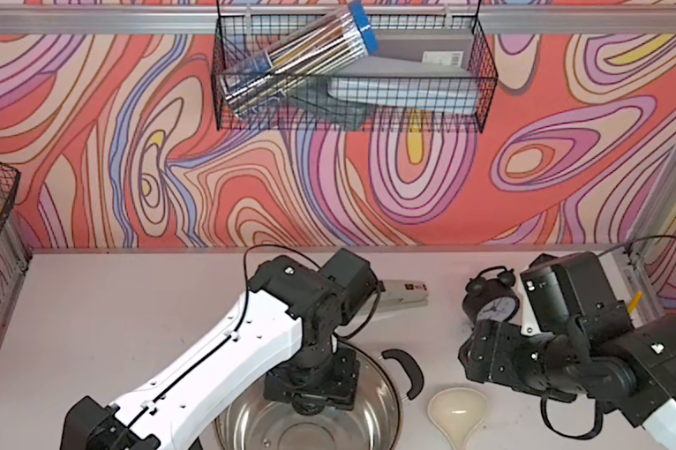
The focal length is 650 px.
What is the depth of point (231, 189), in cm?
115.8
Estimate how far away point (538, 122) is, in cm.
107.0
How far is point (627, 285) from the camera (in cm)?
119.8
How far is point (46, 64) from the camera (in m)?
0.98
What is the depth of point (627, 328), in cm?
55.7
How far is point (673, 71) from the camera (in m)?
1.00
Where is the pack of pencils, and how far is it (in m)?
(348, 36), 0.790 m
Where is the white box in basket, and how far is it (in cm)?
(424, 70), 90.0 cm
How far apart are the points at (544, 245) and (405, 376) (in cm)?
54.1
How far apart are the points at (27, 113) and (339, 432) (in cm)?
71.2
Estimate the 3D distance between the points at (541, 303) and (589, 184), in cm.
70.0
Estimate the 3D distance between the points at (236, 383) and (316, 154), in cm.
65.2
